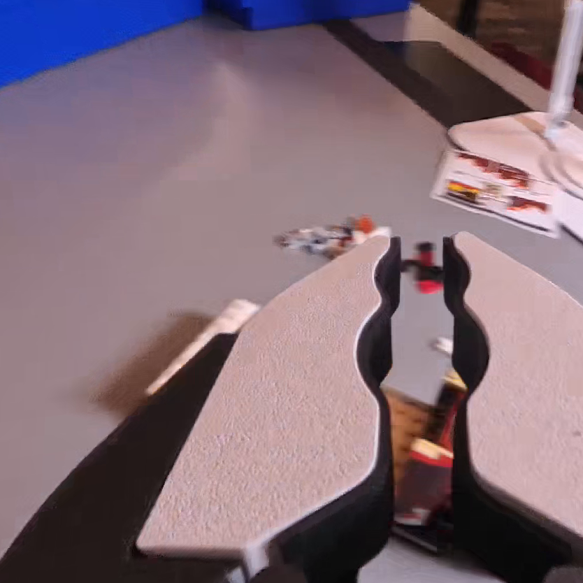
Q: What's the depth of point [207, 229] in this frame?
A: Approximately 35.5cm
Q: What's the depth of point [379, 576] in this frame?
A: Approximately 21.7cm
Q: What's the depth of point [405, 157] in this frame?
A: Approximately 44.8cm
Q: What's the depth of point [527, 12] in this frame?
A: Approximately 351.3cm
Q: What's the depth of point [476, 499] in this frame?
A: Approximately 6.7cm
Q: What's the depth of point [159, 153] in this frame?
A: Approximately 40.8cm
